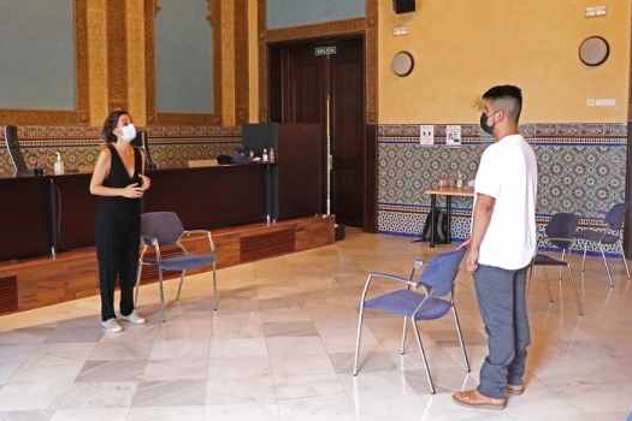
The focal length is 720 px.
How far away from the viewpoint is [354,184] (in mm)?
9759

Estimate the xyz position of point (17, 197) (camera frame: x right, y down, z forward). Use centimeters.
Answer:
(-234, -10, 569)

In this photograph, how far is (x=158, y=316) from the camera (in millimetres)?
5431

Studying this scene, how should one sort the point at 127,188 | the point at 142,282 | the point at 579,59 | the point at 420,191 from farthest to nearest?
1. the point at 420,191
2. the point at 579,59
3. the point at 142,282
4. the point at 127,188

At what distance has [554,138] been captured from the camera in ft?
25.9

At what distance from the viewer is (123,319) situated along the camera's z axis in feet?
17.4

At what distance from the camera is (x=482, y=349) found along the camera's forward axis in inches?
184

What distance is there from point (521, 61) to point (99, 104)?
4.91 metres

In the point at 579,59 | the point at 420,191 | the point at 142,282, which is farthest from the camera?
the point at 420,191

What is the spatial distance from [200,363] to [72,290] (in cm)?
201

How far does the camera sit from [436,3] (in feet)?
28.3

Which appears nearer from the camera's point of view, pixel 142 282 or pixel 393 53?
pixel 142 282

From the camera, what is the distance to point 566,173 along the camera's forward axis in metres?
7.86

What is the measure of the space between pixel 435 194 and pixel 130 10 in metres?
4.31

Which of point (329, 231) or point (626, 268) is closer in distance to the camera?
point (626, 268)

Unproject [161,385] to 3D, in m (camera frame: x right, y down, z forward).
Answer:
(-0.85, 0.97, 4.02)

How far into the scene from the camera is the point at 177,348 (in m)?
4.68

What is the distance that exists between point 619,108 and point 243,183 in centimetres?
401

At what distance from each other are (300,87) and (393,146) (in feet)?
5.99

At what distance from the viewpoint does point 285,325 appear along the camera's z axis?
5.22 metres

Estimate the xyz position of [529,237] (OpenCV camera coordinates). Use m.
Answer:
(1.05, 0.13, 3.54)

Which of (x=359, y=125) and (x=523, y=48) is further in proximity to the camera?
(x=359, y=125)

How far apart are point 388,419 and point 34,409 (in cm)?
179
